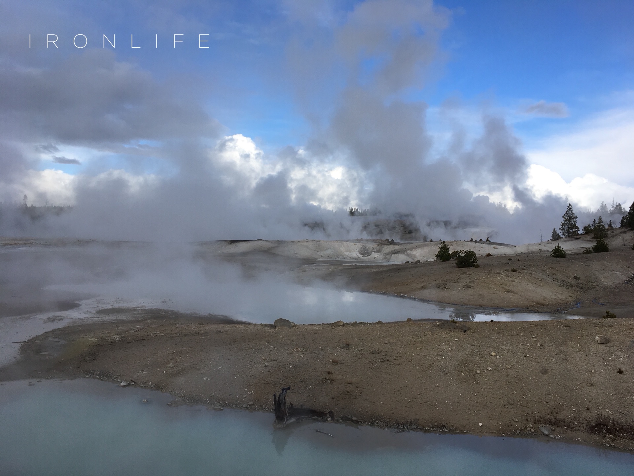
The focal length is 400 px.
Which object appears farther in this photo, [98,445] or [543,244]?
[543,244]

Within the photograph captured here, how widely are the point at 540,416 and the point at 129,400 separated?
24.4 ft

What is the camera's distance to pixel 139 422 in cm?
694

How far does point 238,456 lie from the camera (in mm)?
6117

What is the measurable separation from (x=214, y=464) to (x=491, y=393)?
5.04m

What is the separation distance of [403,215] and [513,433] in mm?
59491

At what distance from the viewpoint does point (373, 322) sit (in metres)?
12.7

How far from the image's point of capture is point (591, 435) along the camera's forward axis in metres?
6.48

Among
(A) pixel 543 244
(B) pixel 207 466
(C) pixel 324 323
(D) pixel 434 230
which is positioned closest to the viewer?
(B) pixel 207 466

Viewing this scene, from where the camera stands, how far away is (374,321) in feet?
45.0

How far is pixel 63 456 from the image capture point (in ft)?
19.9

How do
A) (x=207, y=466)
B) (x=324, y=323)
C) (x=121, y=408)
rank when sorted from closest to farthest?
1. (x=207, y=466)
2. (x=121, y=408)
3. (x=324, y=323)

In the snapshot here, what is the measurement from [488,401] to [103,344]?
29.9 ft

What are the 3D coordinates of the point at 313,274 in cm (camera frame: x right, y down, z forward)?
(-25, 246, 2694)

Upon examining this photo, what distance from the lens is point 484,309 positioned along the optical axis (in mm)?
16312

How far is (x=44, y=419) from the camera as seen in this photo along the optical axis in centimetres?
698

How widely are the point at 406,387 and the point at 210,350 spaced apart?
465 cm

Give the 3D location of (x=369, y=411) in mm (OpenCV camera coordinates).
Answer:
(928, 3096, 7199)

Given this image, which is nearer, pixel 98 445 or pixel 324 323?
pixel 98 445

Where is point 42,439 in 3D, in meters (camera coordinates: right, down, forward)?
(-4.37, 3.20, 6.42)

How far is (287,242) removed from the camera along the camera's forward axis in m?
48.7

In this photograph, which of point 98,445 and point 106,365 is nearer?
point 98,445

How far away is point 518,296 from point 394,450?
45.3 ft
